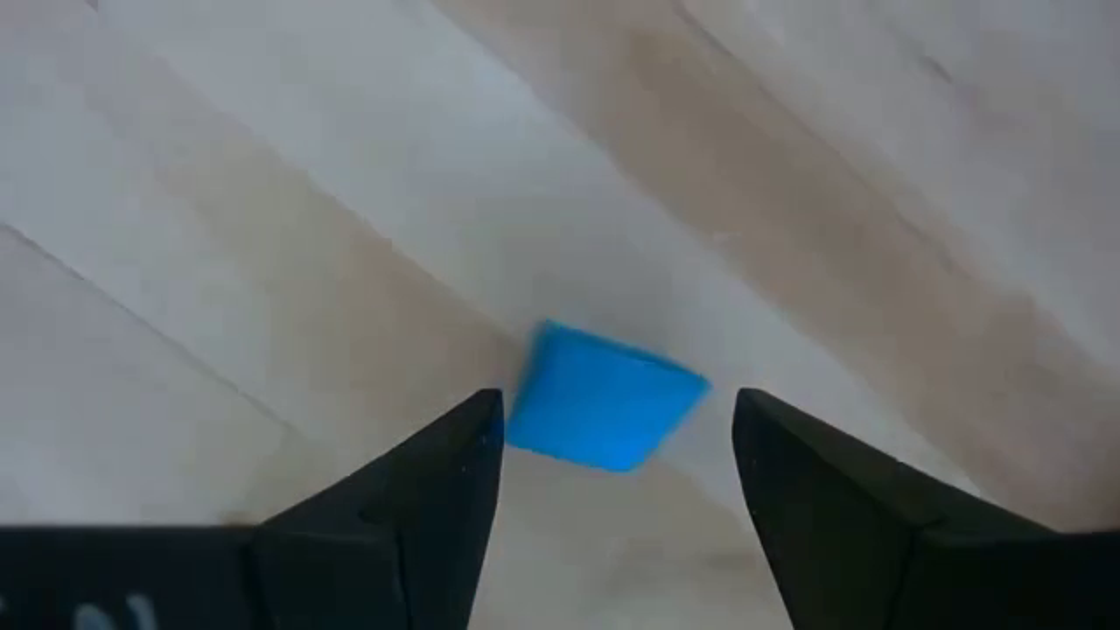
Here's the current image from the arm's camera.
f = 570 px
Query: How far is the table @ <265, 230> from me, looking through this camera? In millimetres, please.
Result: 121
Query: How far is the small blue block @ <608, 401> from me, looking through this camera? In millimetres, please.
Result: 129
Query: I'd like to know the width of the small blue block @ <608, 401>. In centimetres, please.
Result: 3.8
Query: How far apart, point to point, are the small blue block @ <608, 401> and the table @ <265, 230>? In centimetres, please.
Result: 8.3
